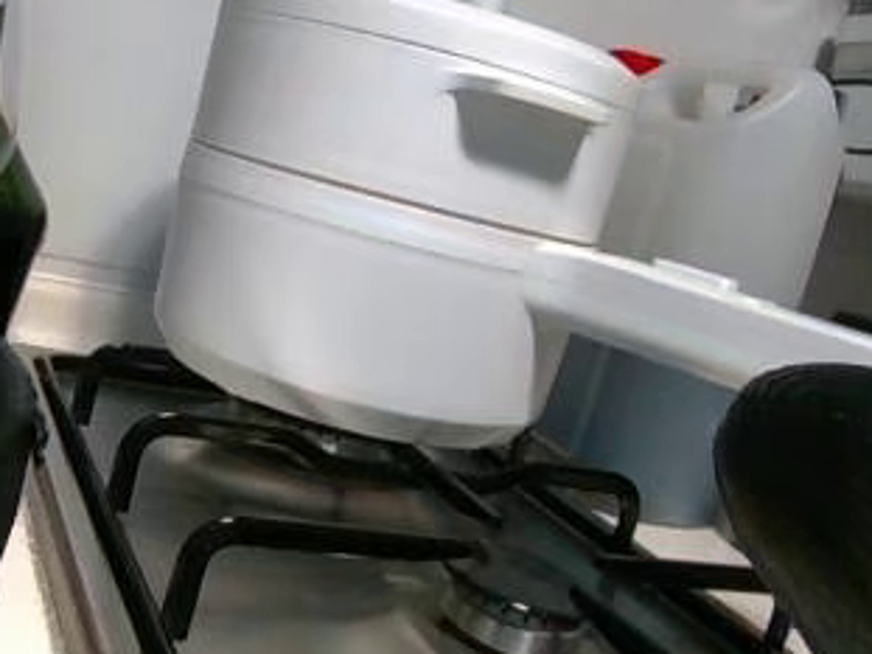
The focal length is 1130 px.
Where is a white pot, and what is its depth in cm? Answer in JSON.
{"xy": [402, 91], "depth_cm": 42.9}
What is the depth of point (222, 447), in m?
0.510
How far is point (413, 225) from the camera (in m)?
0.435
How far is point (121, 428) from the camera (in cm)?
50.9
